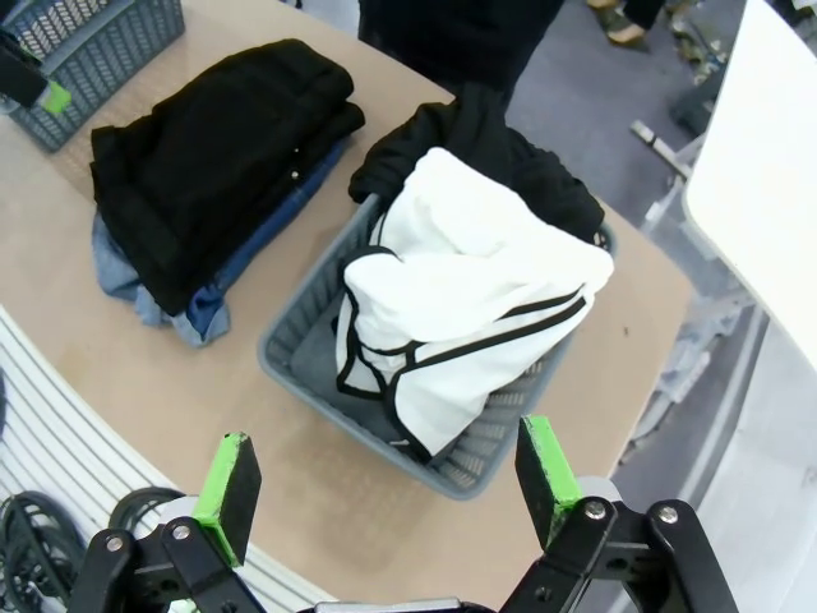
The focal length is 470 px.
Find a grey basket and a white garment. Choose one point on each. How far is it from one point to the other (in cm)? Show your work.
Grey basket: at (461, 473), depth ≈ 42.1 cm
White garment: at (464, 287), depth ≈ 37.9 cm
Difference in the image plane ≈ 17.1 cm
Depth difference = 42.1 − 37.9 = 4.2 cm
Total distance = √(difference in the image plane² + depth difference²) = √(17.1² + 4.2²) = 17.6 cm
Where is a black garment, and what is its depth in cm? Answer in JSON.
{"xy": [188, 179], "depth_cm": 42.9}
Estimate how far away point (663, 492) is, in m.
1.45
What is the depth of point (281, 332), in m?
0.39
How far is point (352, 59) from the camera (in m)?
0.57
